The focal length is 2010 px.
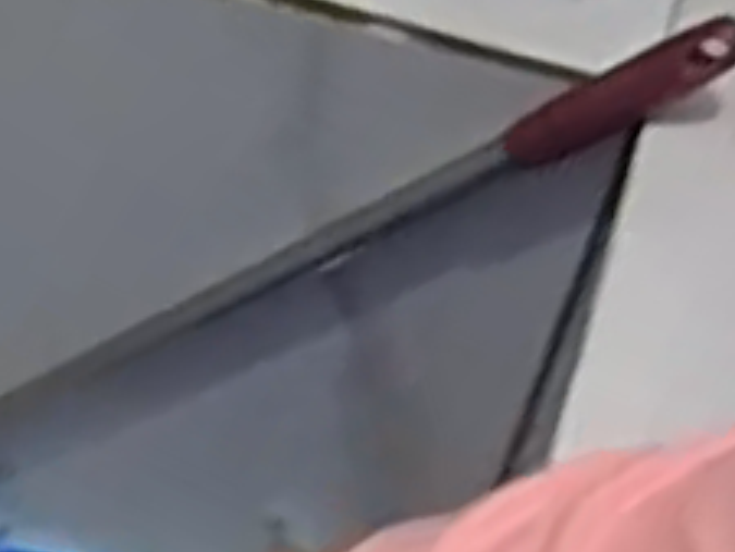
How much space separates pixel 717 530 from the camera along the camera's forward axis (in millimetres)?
246

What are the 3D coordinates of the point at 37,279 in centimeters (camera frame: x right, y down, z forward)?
(-14.9, 0.1, 90.6)

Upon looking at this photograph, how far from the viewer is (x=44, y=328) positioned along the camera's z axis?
3.057ft

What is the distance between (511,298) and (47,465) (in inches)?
10.37

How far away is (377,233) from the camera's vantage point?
844 millimetres

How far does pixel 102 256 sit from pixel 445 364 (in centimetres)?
16.1

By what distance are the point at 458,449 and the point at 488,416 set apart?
25mm

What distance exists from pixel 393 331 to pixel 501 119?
0.481ft

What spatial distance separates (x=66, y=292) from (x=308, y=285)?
116mm

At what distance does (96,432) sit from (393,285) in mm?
191

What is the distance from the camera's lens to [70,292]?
35.74 inches

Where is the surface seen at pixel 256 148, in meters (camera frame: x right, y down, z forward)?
(-0.045, -0.052, 0.820)

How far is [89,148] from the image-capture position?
2.750ft

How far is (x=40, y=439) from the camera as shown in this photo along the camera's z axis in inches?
38.61

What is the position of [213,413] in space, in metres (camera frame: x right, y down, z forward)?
(-0.073, 0.065, 0.949)

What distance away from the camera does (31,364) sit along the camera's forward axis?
953 mm

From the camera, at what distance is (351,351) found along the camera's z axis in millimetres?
904

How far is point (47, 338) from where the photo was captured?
3.072 feet
